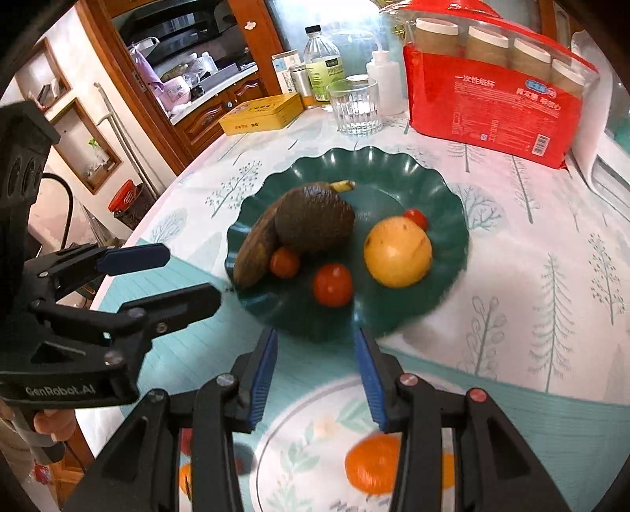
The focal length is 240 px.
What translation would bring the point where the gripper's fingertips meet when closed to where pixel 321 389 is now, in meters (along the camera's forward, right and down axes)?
(0.045, 0.003, 0.057)

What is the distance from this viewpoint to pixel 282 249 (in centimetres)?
21.8

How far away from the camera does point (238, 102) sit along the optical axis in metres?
1.249

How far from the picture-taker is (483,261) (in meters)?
0.189

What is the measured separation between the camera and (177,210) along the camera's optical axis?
36.7cm

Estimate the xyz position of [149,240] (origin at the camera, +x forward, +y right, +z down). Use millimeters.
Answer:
(352, -296, -55)

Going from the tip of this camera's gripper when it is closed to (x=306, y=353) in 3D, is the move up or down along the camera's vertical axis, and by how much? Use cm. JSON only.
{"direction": "down", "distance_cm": 3.2}

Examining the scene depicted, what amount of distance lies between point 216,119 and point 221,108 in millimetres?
86

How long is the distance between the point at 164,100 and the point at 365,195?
53.11 inches

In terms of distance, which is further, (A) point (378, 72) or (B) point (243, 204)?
(A) point (378, 72)

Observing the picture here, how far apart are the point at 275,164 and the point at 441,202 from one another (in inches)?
10.14

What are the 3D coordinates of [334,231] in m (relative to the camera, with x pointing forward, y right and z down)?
(0.188, 0.014, -0.031)

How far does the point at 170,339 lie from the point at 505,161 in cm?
51.1

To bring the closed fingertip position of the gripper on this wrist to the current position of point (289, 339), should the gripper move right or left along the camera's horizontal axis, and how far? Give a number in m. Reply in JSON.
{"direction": "left", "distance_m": 0.024}

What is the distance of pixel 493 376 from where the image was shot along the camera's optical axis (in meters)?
0.139

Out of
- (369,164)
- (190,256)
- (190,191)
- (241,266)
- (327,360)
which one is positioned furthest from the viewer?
(190,191)

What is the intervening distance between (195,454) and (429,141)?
0.409m

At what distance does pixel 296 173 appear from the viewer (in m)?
0.290

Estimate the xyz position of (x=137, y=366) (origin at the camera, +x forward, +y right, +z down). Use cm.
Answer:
(6.1, -6.1, 3.3)

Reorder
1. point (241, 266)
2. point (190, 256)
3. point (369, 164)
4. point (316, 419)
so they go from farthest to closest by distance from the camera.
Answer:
point (190, 256) > point (369, 164) > point (241, 266) > point (316, 419)

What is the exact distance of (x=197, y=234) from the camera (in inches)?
12.32

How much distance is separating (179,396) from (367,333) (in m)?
0.088

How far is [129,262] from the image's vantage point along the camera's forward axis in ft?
0.435

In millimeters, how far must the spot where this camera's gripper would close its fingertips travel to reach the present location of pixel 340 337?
53

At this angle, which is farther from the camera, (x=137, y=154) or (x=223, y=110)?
(x=223, y=110)

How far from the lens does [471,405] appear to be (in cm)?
5.9

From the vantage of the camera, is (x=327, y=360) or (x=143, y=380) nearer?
(x=327, y=360)
